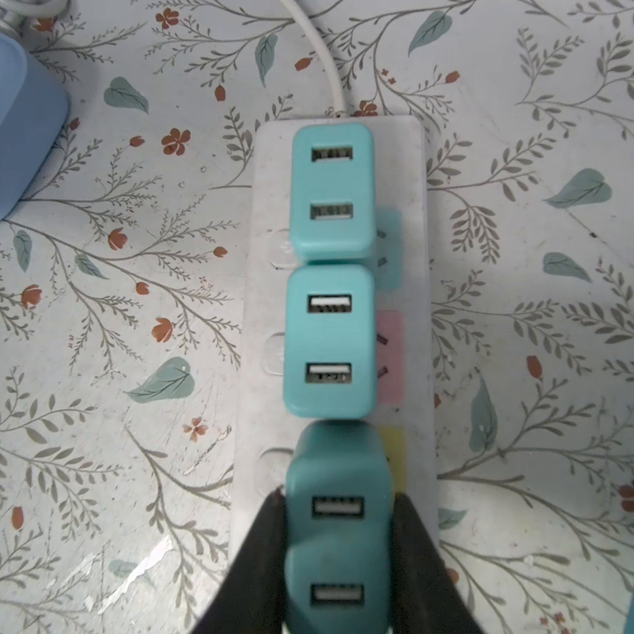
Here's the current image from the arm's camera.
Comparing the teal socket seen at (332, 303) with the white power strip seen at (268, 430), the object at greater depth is the white power strip.
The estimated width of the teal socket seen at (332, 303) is 25 mm.
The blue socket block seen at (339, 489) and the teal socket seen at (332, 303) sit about 44 mm from each other.
